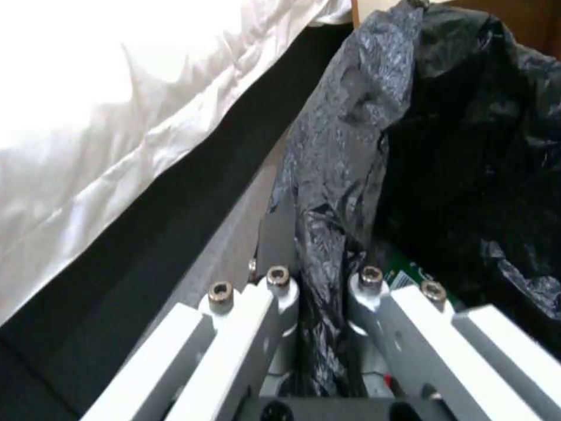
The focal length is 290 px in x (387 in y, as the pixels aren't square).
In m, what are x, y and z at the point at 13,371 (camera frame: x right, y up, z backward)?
(-0.224, -0.101, -0.238)

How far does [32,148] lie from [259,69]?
306mm

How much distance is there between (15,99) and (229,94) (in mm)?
237

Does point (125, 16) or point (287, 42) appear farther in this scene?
point (287, 42)

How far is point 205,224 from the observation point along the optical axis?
0.422 metres

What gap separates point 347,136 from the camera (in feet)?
0.398

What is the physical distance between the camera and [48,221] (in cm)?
21.0

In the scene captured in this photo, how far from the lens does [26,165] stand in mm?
189

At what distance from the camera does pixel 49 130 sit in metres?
0.199

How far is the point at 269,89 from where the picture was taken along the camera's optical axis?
0.516m

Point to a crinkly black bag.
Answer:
(361, 146)

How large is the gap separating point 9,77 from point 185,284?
0.258 m

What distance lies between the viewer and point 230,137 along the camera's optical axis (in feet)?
1.439

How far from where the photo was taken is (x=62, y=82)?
0.203 meters

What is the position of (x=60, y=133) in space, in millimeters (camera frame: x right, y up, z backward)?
(-160, 42, -205)

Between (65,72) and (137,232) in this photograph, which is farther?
(137,232)

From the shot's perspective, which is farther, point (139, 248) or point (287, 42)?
point (287, 42)

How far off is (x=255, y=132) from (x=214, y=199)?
0.412 feet
